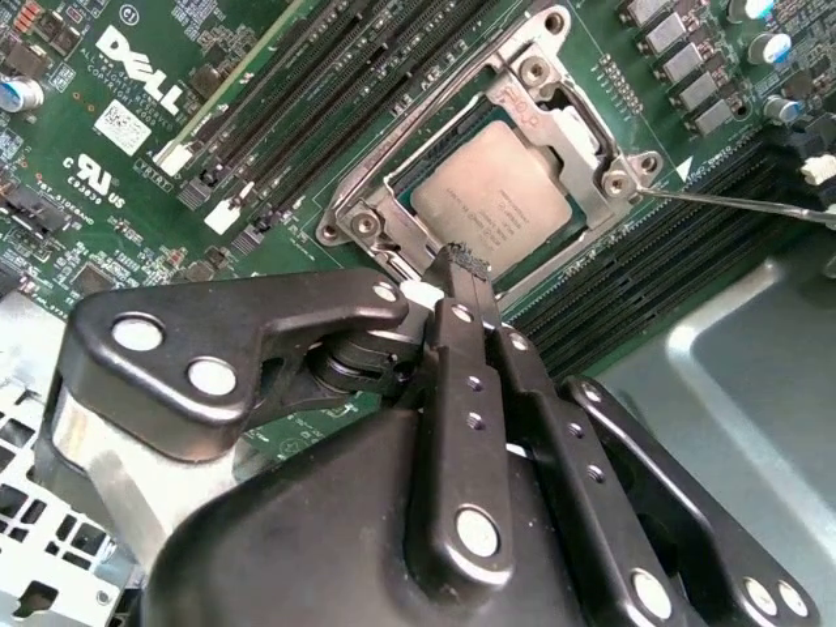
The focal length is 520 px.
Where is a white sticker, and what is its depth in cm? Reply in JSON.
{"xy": [118, 123], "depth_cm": 15.6}
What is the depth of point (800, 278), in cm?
18.5
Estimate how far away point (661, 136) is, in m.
0.167
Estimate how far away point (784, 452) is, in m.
0.151
